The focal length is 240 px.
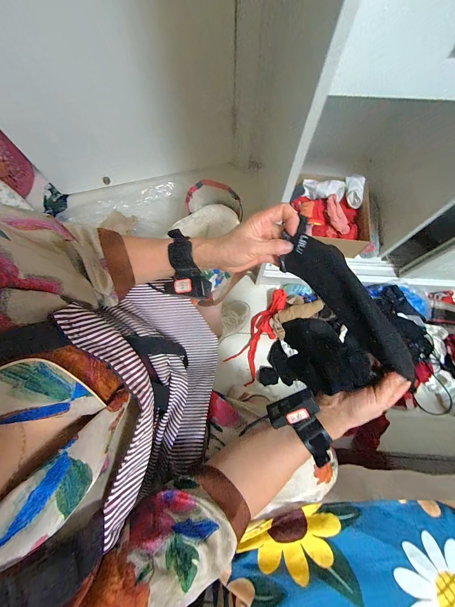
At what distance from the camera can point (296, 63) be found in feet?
2.63

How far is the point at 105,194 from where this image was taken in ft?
3.53

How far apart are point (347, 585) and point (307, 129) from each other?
627 millimetres

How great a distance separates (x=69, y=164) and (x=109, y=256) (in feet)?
3.54

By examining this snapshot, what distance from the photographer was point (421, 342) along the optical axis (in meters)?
0.83

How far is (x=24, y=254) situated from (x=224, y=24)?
0.93 meters

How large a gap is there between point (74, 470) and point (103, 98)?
1.23m

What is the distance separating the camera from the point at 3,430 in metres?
0.19

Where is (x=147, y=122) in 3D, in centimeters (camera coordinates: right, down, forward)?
(-33.9, -77.2, 104.1)

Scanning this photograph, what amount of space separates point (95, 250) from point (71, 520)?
0.29 meters

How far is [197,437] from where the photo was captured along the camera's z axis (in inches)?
16.00

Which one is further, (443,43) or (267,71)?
(267,71)

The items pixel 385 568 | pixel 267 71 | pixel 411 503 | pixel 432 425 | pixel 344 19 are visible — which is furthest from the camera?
pixel 432 425

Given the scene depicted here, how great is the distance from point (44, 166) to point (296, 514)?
147.0 centimetres

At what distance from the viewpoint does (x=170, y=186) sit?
104.8 cm

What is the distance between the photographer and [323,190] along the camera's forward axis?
0.83m

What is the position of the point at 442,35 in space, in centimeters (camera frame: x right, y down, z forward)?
(29.0, -36.0, 32.4)

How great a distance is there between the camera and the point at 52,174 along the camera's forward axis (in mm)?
1102

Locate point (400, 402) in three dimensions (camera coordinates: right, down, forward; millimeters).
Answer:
(629, 358, 868)

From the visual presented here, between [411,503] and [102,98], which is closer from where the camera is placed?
[411,503]

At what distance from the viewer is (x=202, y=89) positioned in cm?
90.0

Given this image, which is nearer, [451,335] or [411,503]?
[411,503]

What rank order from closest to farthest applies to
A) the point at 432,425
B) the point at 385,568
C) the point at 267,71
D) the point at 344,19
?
the point at 344,19 → the point at 385,568 → the point at 267,71 → the point at 432,425
